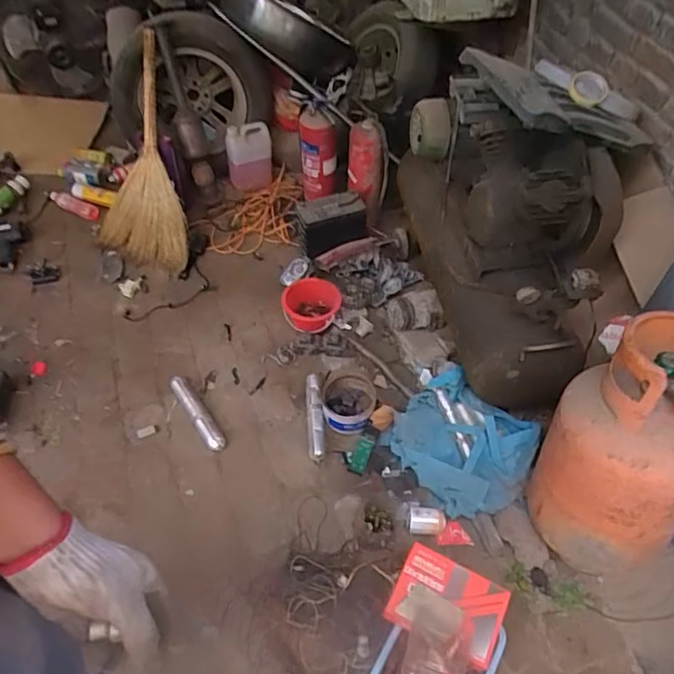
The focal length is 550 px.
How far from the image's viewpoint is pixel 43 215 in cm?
193.9

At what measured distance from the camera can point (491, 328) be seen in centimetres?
143.4

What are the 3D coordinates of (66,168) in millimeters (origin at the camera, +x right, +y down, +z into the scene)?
(-1007, -629, 2060)

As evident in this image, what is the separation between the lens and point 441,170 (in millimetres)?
1559

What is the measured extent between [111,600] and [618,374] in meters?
0.947

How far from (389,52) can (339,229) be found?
31.18 inches

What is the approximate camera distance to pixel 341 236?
1.794 metres

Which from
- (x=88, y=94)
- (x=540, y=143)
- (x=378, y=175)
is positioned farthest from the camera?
(x=88, y=94)

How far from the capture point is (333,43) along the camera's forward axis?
66.79 inches

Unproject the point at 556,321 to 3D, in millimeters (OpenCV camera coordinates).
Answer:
(524, -38, 1317)

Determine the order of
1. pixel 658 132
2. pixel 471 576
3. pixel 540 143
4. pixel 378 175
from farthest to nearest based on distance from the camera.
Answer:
pixel 378 175
pixel 658 132
pixel 540 143
pixel 471 576

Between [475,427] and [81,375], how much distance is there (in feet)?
3.698

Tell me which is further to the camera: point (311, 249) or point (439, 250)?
point (311, 249)

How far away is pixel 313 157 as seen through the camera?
5.886 feet

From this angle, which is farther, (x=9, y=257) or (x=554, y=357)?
(x=9, y=257)

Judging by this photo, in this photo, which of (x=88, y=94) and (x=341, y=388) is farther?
(x=88, y=94)

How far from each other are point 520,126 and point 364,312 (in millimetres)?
750

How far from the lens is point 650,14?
1.379 metres

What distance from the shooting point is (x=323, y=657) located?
1.161 meters

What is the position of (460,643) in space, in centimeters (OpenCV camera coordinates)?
(22.3, 55.4, 99.8)

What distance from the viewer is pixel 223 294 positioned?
1803mm

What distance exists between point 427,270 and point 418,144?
1.289 ft

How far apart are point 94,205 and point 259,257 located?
24.99 inches
